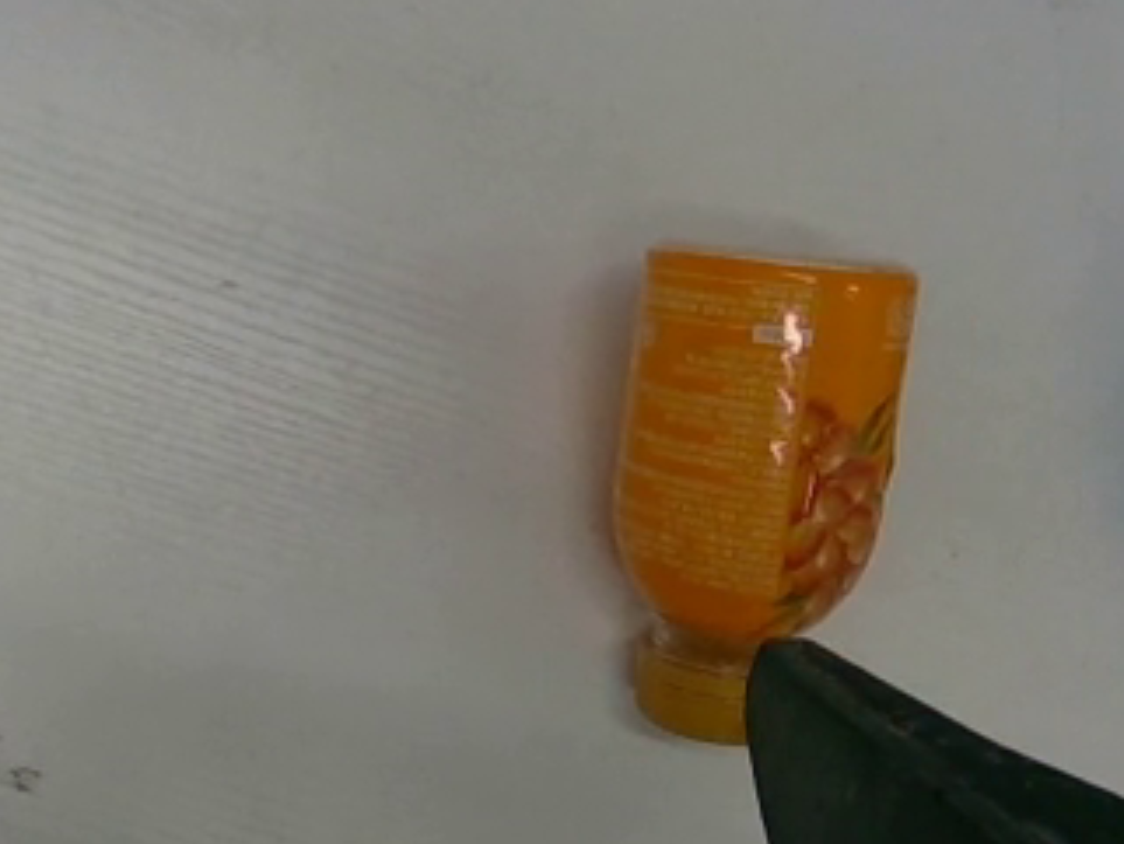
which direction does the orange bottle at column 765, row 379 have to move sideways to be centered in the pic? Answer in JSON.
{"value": "left"}

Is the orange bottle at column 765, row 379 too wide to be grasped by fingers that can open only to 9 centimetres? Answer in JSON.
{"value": false}

